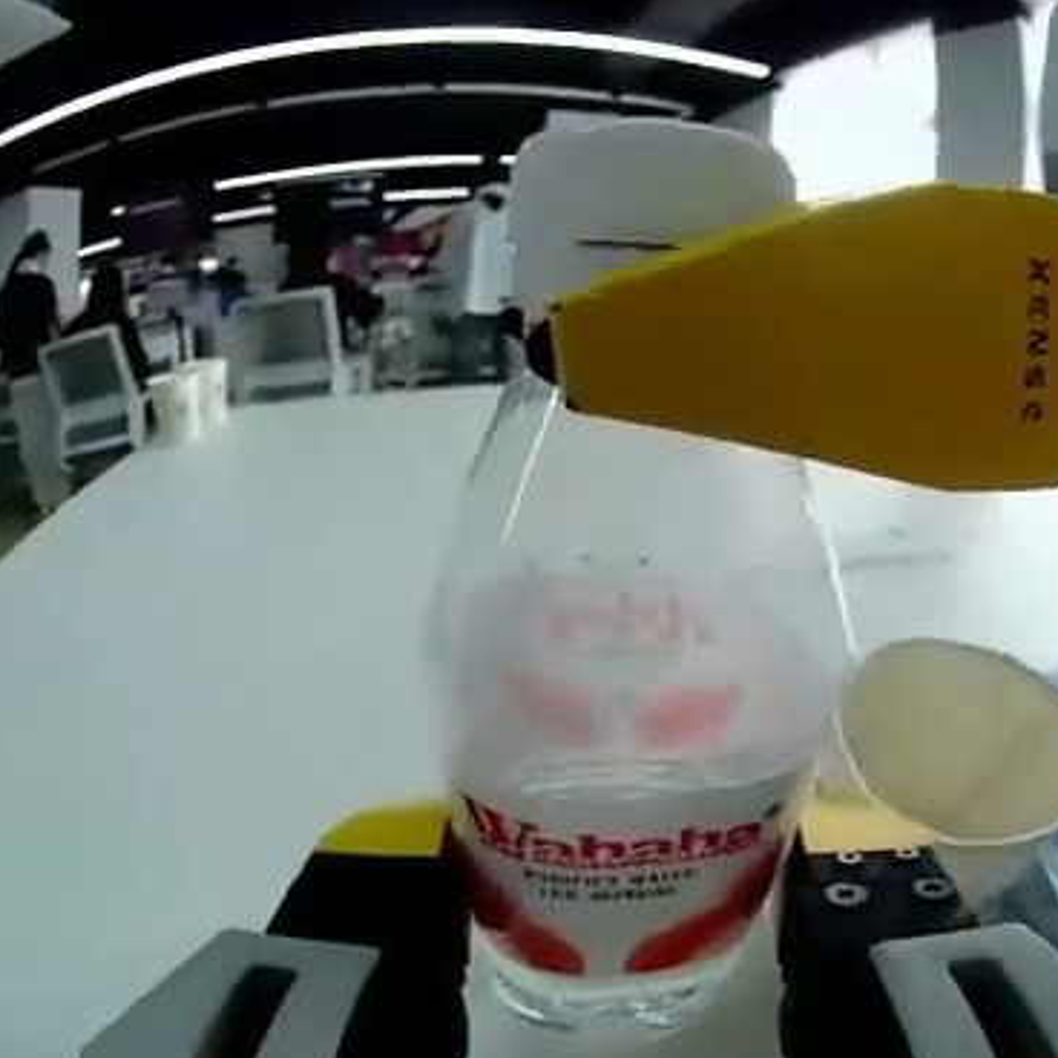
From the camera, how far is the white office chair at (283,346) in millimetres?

2008 millimetres

